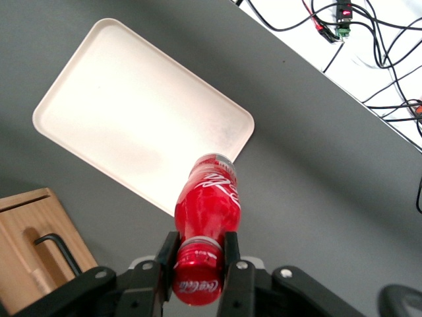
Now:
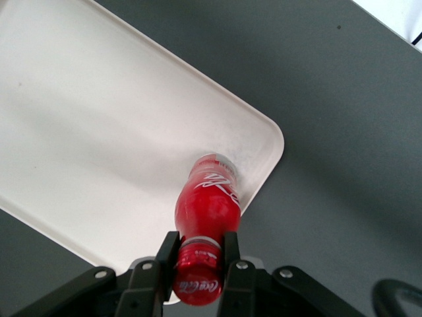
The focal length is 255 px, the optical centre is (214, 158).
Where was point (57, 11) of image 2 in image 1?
[124, 45]
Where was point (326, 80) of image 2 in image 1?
[277, 90]
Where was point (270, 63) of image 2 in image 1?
[246, 79]
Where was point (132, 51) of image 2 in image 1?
[167, 69]
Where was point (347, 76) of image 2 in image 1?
[288, 88]
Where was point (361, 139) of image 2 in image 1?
[297, 124]
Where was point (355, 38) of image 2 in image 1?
[292, 67]
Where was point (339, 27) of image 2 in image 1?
[283, 61]
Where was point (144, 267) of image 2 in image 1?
on the gripper
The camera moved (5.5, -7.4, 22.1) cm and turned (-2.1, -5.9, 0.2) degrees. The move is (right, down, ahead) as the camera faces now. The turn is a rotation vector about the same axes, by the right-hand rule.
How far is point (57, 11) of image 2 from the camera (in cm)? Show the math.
Match in image 1: (124, 45)
Lens distortion: small
Corrected for the turn = (124, 45) rotated by (2.1, 5.9, -0.2) degrees = (151, 38)
Shift in x = 151 - 57 = 94 px
Pixels from centre = 151 - 214 = -63 px
Depth = (focal length * move right - pixels from centre * move ahead) / shift = (255 * 5.5 - (-63) * 22.1) / 94 = (1402.5 - (-1392.3)) / 94 = 2794.8 / 94 = 29.7 cm
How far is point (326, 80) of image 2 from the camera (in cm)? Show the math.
Match in image 1: (277, 90)
Lens distortion: small
Corrected for the turn = (277, 90) rotated by (2.1, 5.9, -0.2) degrees = (306, 77)
Shift in x = 306 - 326 = -20 px
Pixels from centre = 306 - 214 = 92 px
Depth = (focal length * move right - pixels from centre * move ahead) / shift = (255 * 5.5 - 92 * 22.1) / (-20) = (1402.5 - 2033.2) / (-20) = -630.7 / (-20) = 31.5 cm
